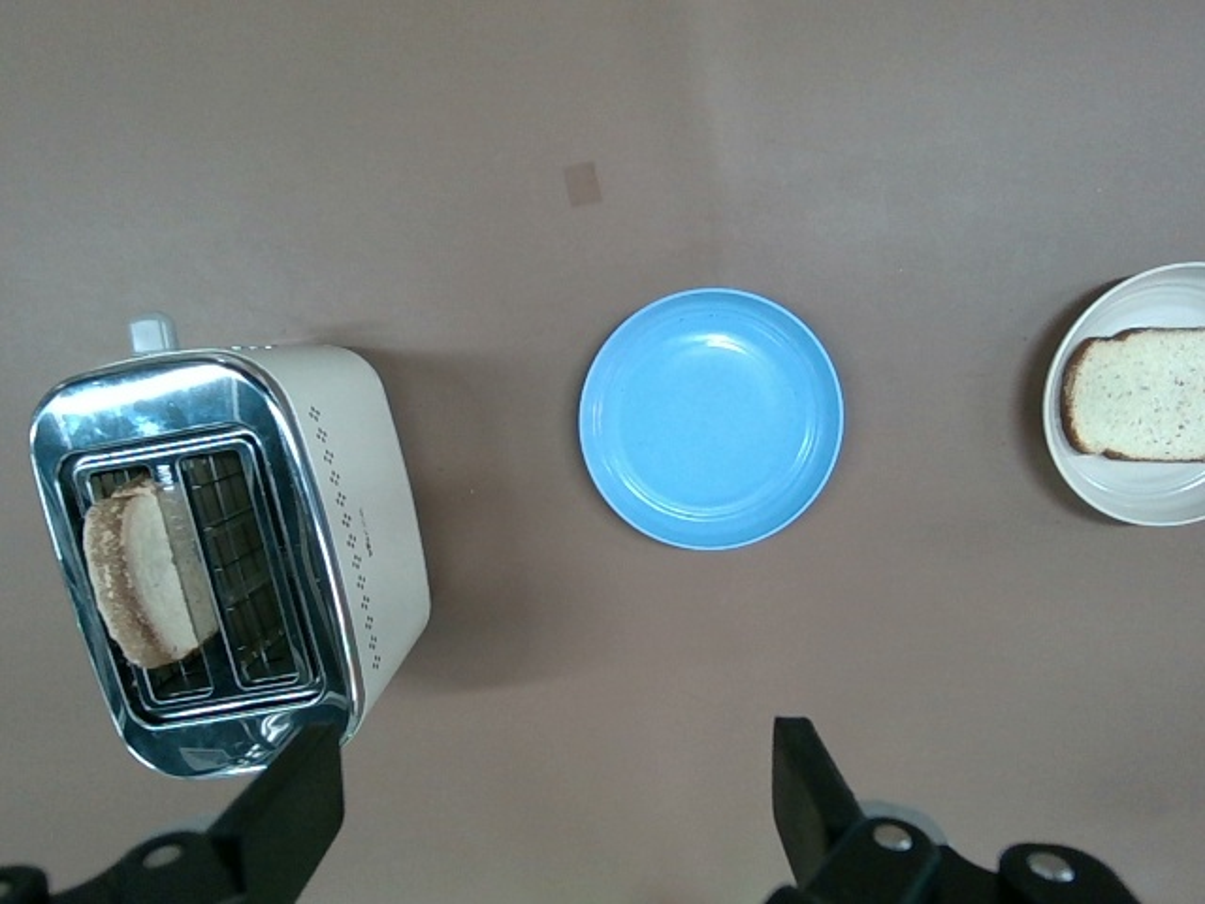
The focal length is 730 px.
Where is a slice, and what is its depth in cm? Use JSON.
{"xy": [1136, 381], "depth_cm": 54.9}
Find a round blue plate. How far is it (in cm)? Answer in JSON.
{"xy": [712, 415], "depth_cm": 56.5}
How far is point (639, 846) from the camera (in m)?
0.642
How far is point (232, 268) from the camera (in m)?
0.559
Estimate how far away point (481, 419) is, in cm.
57.7
